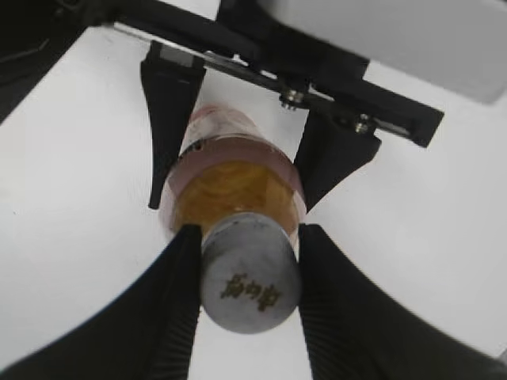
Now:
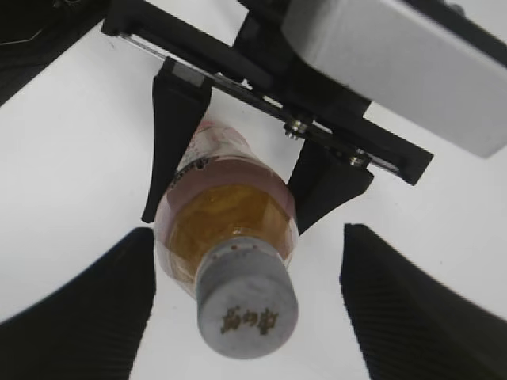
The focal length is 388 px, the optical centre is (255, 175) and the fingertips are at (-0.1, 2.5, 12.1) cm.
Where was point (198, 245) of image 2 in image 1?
[200, 223]
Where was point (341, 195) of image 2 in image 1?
[348, 165]
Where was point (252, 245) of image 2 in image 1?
[254, 220]
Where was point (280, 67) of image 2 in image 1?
[263, 34]
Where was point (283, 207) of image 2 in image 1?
[286, 180]
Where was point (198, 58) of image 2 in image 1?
[184, 38]
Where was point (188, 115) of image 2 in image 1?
[182, 97]
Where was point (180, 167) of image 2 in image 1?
[181, 152]
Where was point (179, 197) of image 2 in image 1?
[179, 179]
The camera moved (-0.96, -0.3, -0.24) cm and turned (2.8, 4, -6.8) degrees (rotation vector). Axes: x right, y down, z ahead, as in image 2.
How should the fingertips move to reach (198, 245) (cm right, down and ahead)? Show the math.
Same point in image 1: (200, 223)
Lens distortion: small
Without the rotation = (200, 223) rotated by (-2.8, -4, 6.8) degrees = (165, 234)
Parallax in x = 165 - 198 = -33 px
Pixels from centre = 165 - 255 = -90 px
Depth = (focal length * move right - pixels from centre * move ahead) / parallax = (388 * (-0.96) - (-90) * (-0.24)) / (-33) = (-372.48 - 21.6) / (-33) = -394.08 / (-33) = 11.9 cm
Right of the camera = (x - centre x) * depth / focal length = (198 - 255) * 11.9 / 388 = -1.7 cm
Down from the camera = (y - centre y) * depth / focal length = (245 - 175) * 11.9 / 388 = 2.1 cm
From the fingertips = (right, down, depth) - fingertips = (-1.7, 2.1, 11.9) - (-0.1, 2.5, 12.1) = (-1.6, -0.4, -0.2) cm
If I closed now, would that point be between the fingertips? yes
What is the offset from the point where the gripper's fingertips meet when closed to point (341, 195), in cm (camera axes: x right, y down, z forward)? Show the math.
Same point in image 1: (348, 165)
Lens distortion: small
Without the rotation = (348, 165) rotated by (-2.8, -4, 6.8) degrees = (319, 193)
Parallax in x = 319 - 341 = -22 px
Pixels from centre = 319 - 255 = 64 px
Depth = (focal length * move right - pixels from centre * move ahead) / parallax = (388 * (-0.96) - 64 * (-0.24)) / (-22) = (-372.48 - (-15.36)) / (-22) = -357.12 / (-22) = 16.2 cm
Right of the camera = (x - centre x) * depth / focal length = (341 - 255) * 16.2 / 388 = 3.6 cm
Down from the camera = (y - centre y) * depth / focal length = (195 - 175) * 16.2 / 388 = 0.8 cm
From the fingertips = (right, down, depth) - fingertips = (3.6, 0.8, 16.2) - (-0.1, 2.5, 12.1) = (3.7, -1.7, 4.1) cm
If I closed now, would that point be between the fingertips? no
